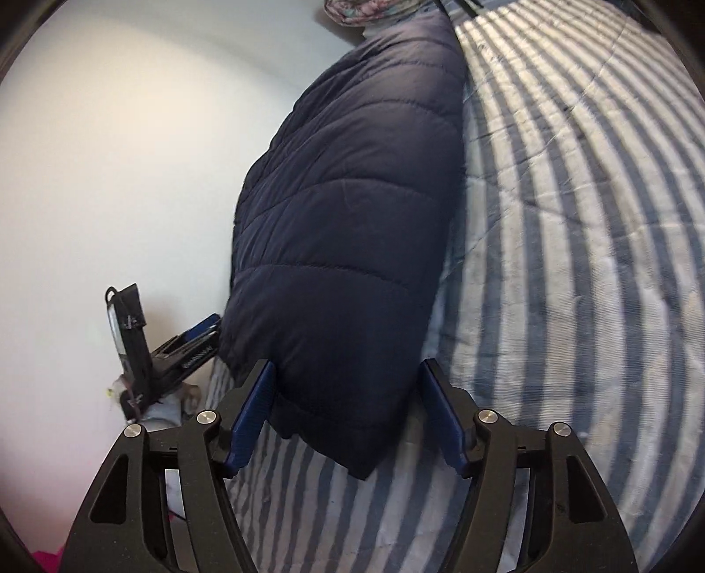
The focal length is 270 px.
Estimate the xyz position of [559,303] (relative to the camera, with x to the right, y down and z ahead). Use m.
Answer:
(0.078, 0.004, 0.078)

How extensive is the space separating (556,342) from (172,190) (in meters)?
0.509

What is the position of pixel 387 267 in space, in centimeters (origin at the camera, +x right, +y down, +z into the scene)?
(1.5, -0.9, 10.1)

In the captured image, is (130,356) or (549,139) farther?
(130,356)

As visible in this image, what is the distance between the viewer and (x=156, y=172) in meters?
0.343

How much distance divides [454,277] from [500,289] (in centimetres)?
2.4

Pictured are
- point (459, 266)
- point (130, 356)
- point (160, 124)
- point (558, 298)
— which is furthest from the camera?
point (160, 124)

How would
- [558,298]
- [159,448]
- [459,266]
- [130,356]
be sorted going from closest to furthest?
[159,448] → [558,298] → [459,266] → [130,356]

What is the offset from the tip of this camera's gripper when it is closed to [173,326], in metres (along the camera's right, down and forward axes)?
(-0.279, 0.019, 0.241)

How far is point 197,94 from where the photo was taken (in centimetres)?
37.5

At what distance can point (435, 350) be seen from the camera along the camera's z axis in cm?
11.5

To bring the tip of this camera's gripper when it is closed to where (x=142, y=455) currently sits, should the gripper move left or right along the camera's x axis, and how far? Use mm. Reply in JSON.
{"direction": "left", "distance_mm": 58}

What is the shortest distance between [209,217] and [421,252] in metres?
0.428

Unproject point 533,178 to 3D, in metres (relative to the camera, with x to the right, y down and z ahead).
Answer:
(0.090, -0.055, 0.101)

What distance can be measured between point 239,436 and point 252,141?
557 millimetres

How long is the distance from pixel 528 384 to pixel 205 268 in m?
0.459

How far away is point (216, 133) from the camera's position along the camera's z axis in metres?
0.417

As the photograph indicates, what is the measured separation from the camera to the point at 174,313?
1.225 ft

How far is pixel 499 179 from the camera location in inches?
4.59

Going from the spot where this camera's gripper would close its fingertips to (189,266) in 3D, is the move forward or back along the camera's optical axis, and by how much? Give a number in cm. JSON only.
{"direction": "forward", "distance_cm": 26.5}

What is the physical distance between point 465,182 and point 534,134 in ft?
0.181

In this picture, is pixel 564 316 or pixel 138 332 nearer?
pixel 564 316

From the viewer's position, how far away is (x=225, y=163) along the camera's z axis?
435mm

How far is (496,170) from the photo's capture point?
11.9 cm

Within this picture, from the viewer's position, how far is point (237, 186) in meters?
0.453

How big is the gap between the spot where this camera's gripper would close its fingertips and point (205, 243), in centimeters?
39.2

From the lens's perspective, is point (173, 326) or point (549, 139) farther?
point (173, 326)
